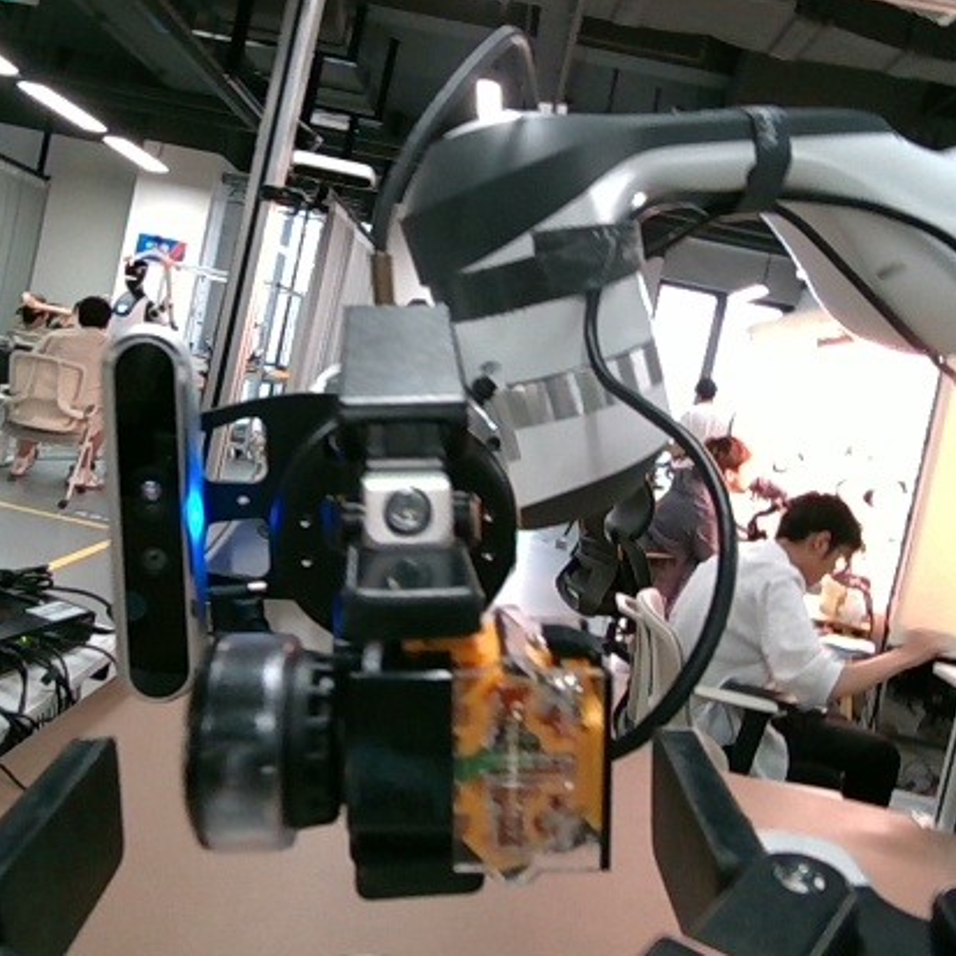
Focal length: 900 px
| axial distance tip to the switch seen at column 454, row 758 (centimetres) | 1.7 |
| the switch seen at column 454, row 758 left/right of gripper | right |
